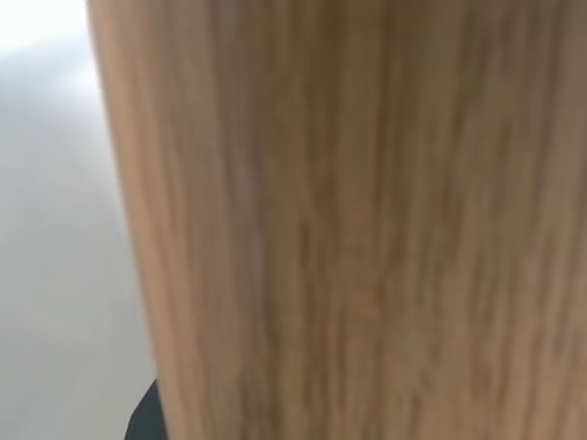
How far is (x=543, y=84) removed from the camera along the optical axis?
0.140 ft

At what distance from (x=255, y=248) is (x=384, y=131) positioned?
0.014m

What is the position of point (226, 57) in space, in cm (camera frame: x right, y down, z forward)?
(-0.5, -1.2, 4.2)

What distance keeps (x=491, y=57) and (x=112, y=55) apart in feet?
0.097

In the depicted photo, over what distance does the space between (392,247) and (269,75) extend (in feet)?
0.056

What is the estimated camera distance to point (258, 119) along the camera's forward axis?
4.3 centimetres

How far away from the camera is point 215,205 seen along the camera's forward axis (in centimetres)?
4.5

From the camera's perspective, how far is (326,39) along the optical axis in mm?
41

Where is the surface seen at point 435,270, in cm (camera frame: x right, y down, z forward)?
(1.2, 0.4, 4.7)

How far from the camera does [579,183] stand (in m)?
0.045

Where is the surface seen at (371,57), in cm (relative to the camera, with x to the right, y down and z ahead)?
(0.6, -1.2, 4.2)

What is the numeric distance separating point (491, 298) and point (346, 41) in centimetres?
2.5

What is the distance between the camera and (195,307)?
1.91 inches

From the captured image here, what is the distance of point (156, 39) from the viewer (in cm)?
4.2

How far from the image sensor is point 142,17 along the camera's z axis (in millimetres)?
42

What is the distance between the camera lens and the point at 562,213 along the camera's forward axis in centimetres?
4.6
